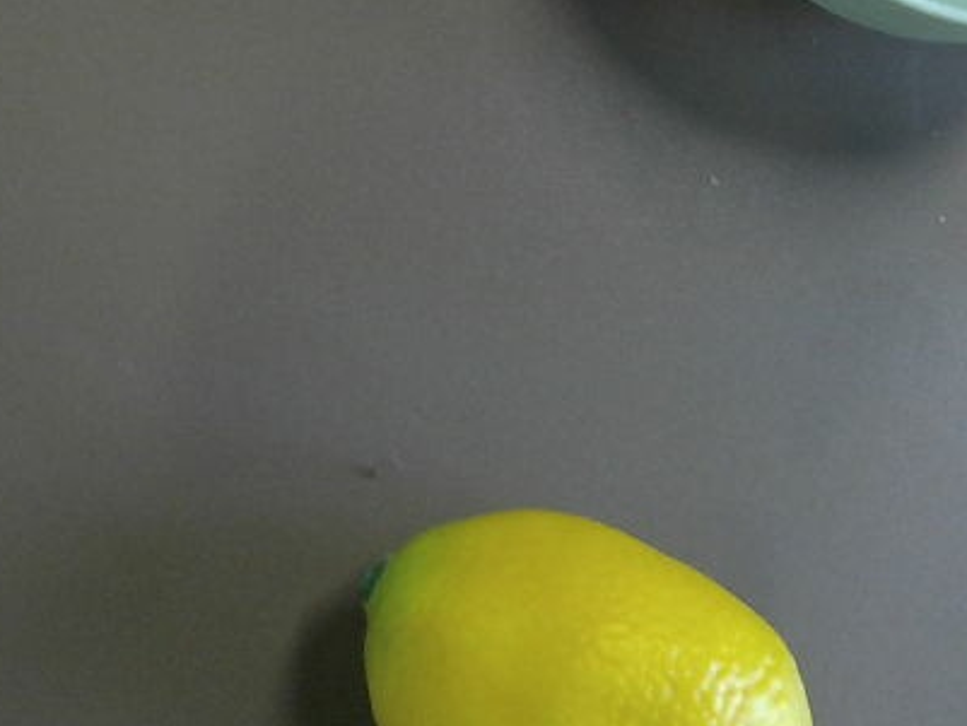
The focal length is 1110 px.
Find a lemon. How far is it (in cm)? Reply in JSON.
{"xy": [584, 674], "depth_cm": 18.3}
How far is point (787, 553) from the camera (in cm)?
25.5
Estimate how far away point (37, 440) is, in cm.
22.5
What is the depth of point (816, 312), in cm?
26.7
